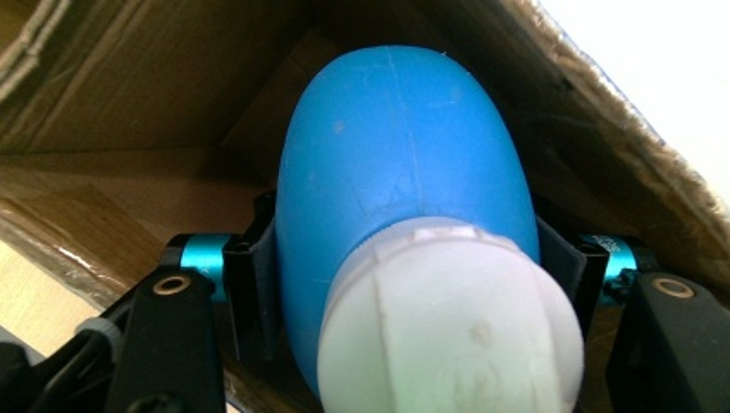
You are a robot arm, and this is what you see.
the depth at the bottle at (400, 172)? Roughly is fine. Around 0.08 meters
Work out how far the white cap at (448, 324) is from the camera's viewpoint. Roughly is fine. Around 0.05 meters
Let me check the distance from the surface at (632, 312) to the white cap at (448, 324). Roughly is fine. Around 0.04 meters
